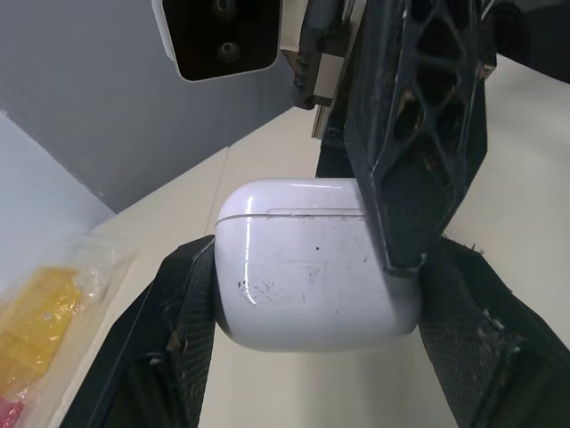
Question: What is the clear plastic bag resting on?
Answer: The clear plastic bag is resting on a pale, cream-coloured surface.

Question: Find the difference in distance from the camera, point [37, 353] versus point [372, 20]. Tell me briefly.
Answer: That's about 13.4 in.

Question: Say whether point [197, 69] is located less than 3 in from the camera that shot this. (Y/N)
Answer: N

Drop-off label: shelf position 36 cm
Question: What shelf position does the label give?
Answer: The label gives a shelf position of 36 cm.

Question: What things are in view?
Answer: In view are black gripper fingers, a glossy white rounded case, a clear plastic bag with yellow and pink contents, a pale surface and a grey wall-like area.

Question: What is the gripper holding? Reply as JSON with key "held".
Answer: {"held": "white rounded case"}

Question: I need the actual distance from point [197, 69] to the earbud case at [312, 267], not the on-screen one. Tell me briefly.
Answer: That's roughly 3.4 in.

